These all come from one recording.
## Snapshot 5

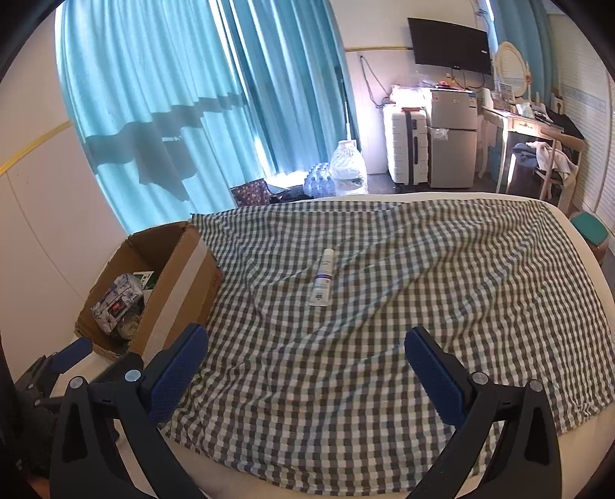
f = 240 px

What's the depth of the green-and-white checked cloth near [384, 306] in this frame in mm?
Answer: Its depth is about 350 millimeters.
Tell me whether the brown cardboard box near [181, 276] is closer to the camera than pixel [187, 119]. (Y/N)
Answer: Y.
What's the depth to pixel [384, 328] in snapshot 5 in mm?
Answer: Pixel [384, 328] in snapshot 5 sits about 330 millimeters away.
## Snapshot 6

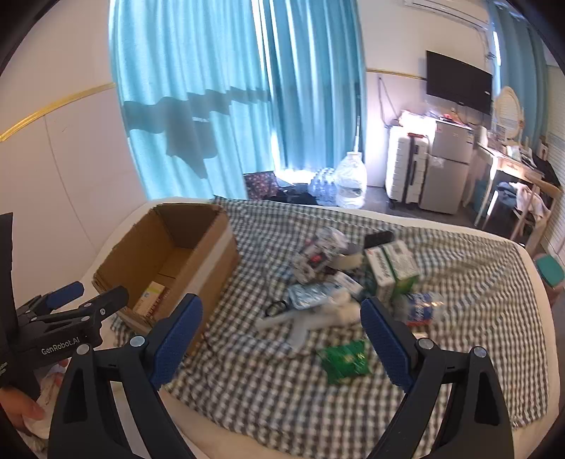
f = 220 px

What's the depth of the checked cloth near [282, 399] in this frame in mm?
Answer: About 274 millimeters from the camera.
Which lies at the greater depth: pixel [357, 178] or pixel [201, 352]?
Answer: It would be pixel [357, 178].
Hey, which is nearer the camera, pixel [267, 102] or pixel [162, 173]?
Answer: Should be pixel [162, 173].
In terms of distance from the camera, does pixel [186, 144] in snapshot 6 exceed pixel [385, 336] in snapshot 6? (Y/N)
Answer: Y.
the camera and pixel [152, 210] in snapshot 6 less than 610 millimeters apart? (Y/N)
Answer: Y.
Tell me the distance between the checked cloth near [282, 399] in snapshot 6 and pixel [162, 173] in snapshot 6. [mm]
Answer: I get 1081 millimeters.
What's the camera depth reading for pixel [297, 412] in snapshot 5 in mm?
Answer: 270 millimeters.
